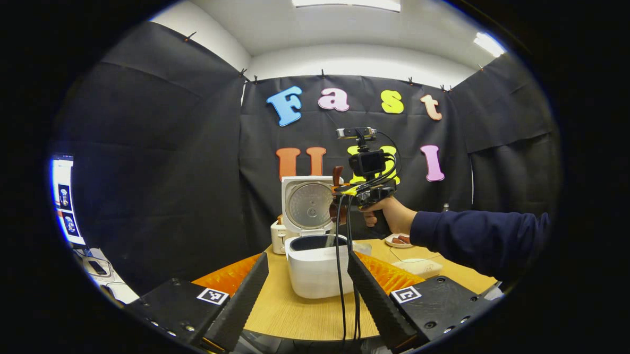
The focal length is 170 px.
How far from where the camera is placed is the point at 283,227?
688mm

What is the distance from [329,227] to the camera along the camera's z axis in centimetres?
64.4

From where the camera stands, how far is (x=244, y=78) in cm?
100.4

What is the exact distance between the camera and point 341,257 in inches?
13.36

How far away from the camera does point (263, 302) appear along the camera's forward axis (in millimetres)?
320

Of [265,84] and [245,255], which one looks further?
[265,84]

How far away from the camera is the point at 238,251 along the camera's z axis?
2.866 feet

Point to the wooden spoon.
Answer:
[338,175]

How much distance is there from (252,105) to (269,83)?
10.30 inches

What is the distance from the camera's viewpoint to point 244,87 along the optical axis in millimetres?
1079

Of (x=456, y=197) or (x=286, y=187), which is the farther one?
(x=456, y=197)

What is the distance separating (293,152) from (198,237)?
794 millimetres

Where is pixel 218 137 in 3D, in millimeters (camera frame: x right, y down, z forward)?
(-544, -255, 820)

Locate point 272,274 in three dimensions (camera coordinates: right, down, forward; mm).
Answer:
(-149, 391, 496)

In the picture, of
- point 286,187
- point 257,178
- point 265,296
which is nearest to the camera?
point 265,296

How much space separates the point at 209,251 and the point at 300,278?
630 millimetres

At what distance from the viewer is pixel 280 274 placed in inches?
19.61

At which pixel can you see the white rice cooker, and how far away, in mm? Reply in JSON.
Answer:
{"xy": [316, 266], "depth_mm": 328}

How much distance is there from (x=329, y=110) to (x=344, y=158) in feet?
1.311
